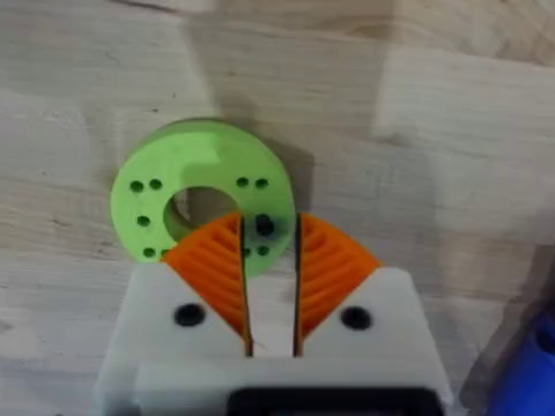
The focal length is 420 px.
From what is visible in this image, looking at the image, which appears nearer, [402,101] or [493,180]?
[402,101]

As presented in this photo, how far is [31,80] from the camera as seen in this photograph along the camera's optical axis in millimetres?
183

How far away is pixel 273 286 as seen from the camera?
251mm

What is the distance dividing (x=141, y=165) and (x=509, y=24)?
169mm

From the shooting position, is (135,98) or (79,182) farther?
(79,182)

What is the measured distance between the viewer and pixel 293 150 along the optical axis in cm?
20.6

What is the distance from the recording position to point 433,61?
0.19 m

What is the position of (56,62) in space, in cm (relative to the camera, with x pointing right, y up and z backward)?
(-9.6, 6.3, -17.9)

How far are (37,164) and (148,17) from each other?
0.09 m

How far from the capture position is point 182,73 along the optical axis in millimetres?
184

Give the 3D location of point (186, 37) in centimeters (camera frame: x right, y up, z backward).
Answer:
(-3.8, 7.2, -17.7)

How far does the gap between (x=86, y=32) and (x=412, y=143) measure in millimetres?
155

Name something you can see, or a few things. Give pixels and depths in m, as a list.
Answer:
- small black screw (264, 225): 0.213 m
- green disc (160, 198): 0.195 m

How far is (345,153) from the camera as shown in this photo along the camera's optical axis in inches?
8.19

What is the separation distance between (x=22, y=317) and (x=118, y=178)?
136 mm

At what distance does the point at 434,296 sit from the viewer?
0.26m

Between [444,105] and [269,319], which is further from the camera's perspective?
[269,319]

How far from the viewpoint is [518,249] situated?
244 mm
